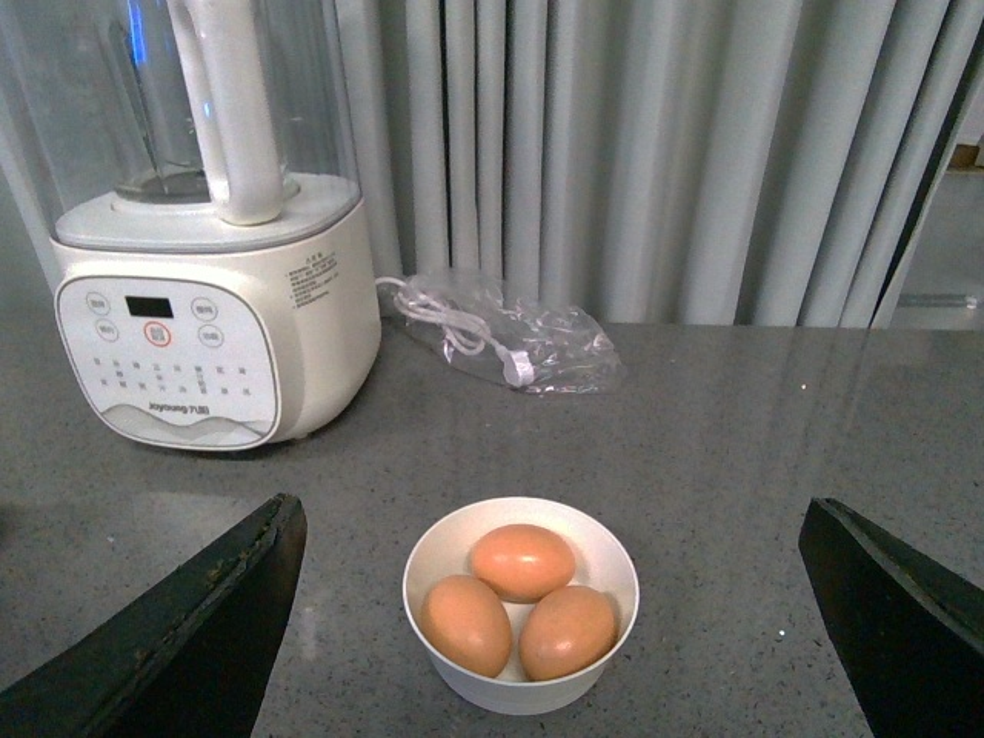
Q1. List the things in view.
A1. Kitchen appliance, bagged power cord, bowl, eggs, curtain, countertop, gripper fingers

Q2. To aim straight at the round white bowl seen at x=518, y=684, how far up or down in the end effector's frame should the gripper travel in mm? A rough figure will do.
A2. 175 mm down

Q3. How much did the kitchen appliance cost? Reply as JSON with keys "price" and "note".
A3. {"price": null, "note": "The price can't be told from the photo."}

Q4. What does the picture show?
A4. A white bowl holding three brown eggs sits on a speckled grey surface between two dark gripper fingers, with a white kitchen appliance, a bagged power cord and a grey curtain behind it.

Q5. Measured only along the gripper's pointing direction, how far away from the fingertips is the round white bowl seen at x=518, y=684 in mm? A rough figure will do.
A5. Around 84 mm

